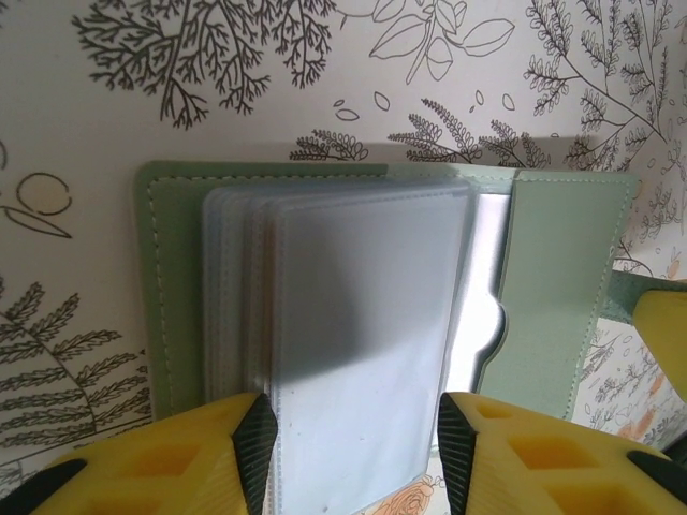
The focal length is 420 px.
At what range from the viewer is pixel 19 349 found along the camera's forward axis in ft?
0.24

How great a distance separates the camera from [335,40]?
0.09 metres

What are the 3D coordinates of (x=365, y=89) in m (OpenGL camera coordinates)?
(0.004, 0.039, -0.097)

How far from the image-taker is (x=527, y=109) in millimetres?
131

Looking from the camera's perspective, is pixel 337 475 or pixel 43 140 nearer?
pixel 43 140

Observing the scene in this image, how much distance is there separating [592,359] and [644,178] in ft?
0.32

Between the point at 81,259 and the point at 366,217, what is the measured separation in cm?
5.5

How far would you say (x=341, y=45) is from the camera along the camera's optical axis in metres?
0.09

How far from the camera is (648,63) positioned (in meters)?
0.16

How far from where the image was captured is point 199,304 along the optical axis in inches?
3.54

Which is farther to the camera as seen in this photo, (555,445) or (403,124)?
(403,124)

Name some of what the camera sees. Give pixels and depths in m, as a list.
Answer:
- flat sage-green folding card holder (537,280): 0.134 m

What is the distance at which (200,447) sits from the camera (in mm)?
68

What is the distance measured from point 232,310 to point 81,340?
29 mm

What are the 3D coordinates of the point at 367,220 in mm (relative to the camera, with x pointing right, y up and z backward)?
(4, 8, -89)

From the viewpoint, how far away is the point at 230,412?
3.12 inches

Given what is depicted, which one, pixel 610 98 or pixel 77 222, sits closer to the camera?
pixel 77 222

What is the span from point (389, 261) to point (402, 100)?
41mm
